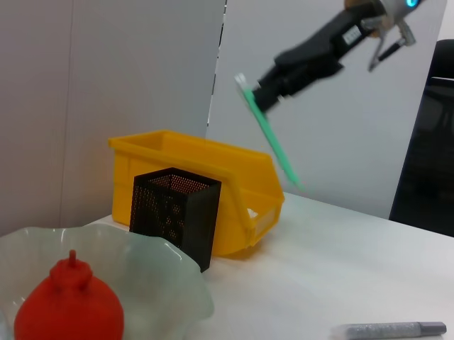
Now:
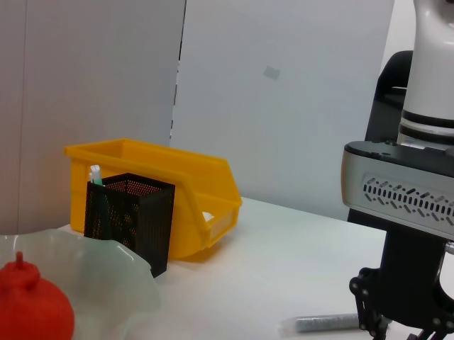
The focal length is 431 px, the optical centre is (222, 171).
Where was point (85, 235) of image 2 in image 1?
[131, 230]
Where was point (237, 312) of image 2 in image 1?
[284, 315]
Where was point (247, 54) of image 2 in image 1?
[291, 43]
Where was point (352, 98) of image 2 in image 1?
[402, 91]
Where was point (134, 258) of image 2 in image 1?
[182, 258]
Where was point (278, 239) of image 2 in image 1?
[321, 237]
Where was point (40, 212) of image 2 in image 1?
[82, 202]
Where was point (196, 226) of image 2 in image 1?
[240, 223]
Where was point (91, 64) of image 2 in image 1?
[135, 54]
